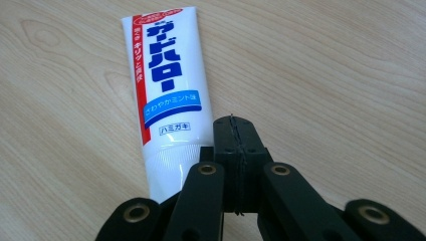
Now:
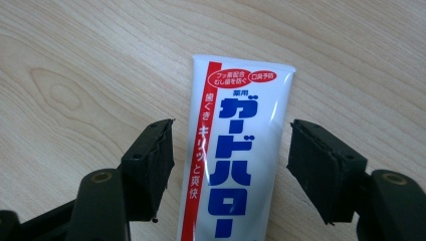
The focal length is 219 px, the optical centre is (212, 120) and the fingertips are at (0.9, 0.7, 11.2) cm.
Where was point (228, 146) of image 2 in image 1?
[158, 46]
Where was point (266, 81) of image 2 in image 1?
[176, 13]
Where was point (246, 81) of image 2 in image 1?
[162, 17]
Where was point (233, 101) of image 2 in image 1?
[156, 28]
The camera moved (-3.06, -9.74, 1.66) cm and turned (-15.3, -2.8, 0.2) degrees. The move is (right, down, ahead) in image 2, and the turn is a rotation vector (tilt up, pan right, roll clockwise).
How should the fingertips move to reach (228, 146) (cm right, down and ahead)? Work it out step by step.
In image 1: (158, 46)
Lens distortion: small
Without the rotation = (158, 46) rotated by (15.3, 2.8, -0.2) degrees = (162, -26)
Parallax in y = -26 - 146 = -172 px
Pixels from centre = -26 - 120 = -146 px
Depth = (focal length * move down - pixels from centre * move ahead) / parallax = (219 * (-9.74) - (-146) * 1.66) / (-172) = (-2133.06 - (-242.36)) / (-172) = -1890.7 / (-172) = 11.0 cm
Right of the camera = (x - centre x) * depth / focal length = (228 - 212) * 11.0 / 219 = 0.8 cm
Down from the camera = (y - centre y) * depth / focal length = (146 - 120) * 11.0 / 219 = 1.3 cm
From the fingertips = (right, down, depth) - fingertips = (0.8, 1.3, 11.0) - (0.9, 0.7, 11.2) = (-0.1, 0.6, -0.2) cm
If I closed now, would that point be between the fingertips? yes
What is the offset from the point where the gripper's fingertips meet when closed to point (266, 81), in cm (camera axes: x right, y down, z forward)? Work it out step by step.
In image 1: (176, 13)
Lens distortion: small
Without the rotation = (176, 13) rotated by (15.3, 2.8, -0.2) degrees = (180, -71)
Parallax in y = -71 - 81 = -152 px
Pixels from centre = -71 - 120 = -191 px
Depth = (focal length * move down - pixels from centre * move ahead) / parallax = (219 * (-9.74) - (-191) * 1.66) / (-152) = (-2133.06 - (-317.06)) / (-152) = -1816 / (-152) = 11.9 cm
Right of the camera = (x - centre x) * depth / focal length = (266 - 212) * 11.9 / 219 = 2.9 cm
Down from the camera = (y - centre y) * depth / focal length = (81 - 120) * 11.9 / 219 = -2.1 cm
From the fingertips = (right, down, depth) - fingertips = (2.9, -2.1, 11.9) - (0.9, 0.7, 11.2) = (2.0, -2.8, 0.7) cm
If I closed now, would that point be between the fingertips? no
